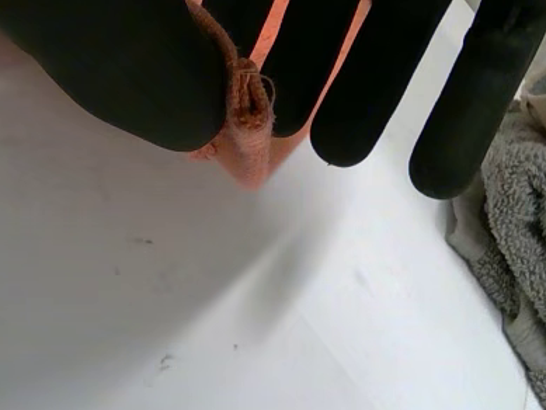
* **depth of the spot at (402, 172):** 28 centimetres
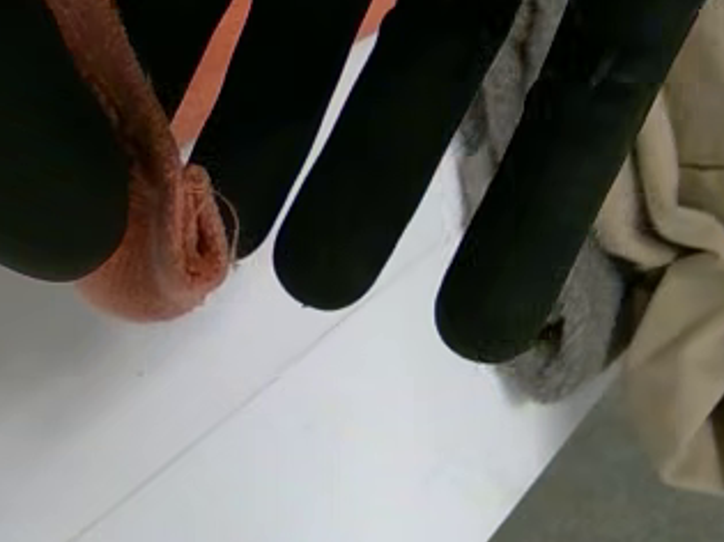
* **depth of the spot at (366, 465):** 35 centimetres
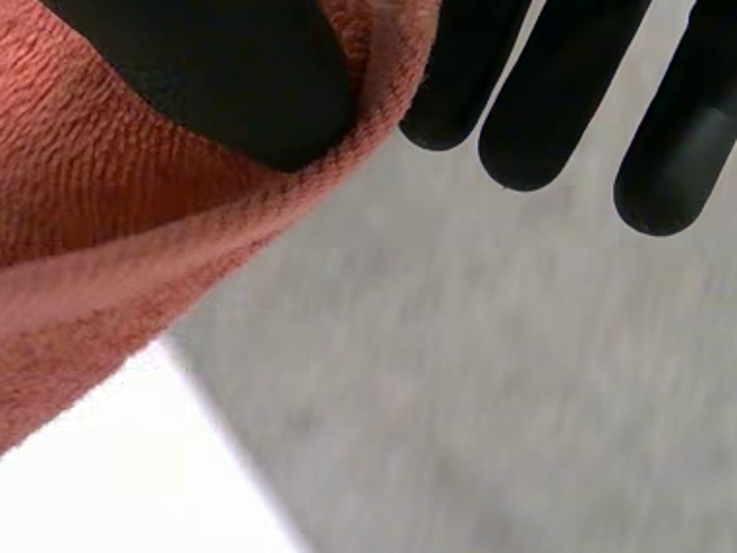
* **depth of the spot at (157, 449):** 66 centimetres
